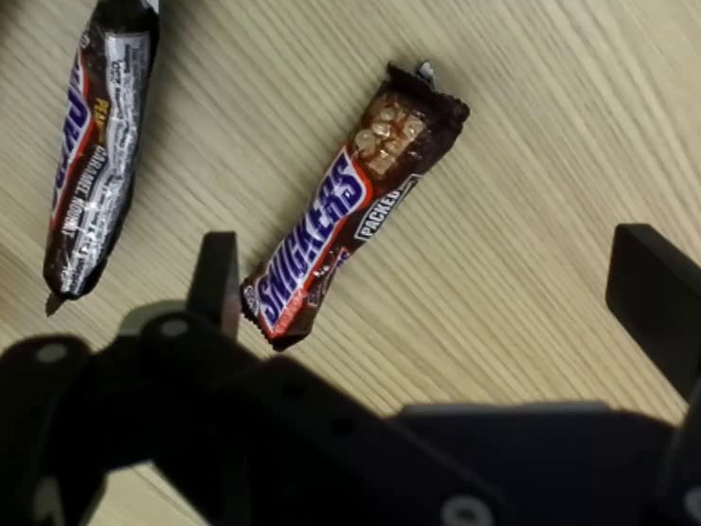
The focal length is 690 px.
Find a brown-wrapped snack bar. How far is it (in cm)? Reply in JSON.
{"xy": [404, 136], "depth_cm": 25.0}
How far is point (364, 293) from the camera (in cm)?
31.0
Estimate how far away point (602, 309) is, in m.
0.308
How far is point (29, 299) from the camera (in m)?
0.320
